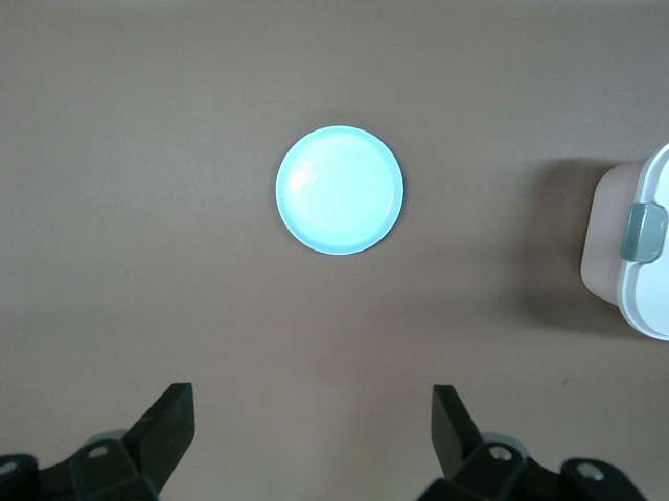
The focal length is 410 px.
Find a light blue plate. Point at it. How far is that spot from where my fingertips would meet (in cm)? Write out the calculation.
Where the fingertips would meet: at (312, 407), depth ≈ 16.4 cm
Light blue plate: at (340, 187), depth ≈ 60.0 cm
Ahead = object depth − fingertip depth = 60.0 − 16.4 = 43.6 cm
Right of the fingertips ≈ 1.4 cm
Down from the fingertips ≈ -16.2 cm
Total distance = √(ahead² + right² + down²) = √(43.6² + 1.4² + (-16.2)²) = 46.5 cm
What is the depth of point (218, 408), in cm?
65.9
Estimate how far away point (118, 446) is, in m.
0.106
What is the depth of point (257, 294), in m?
0.632
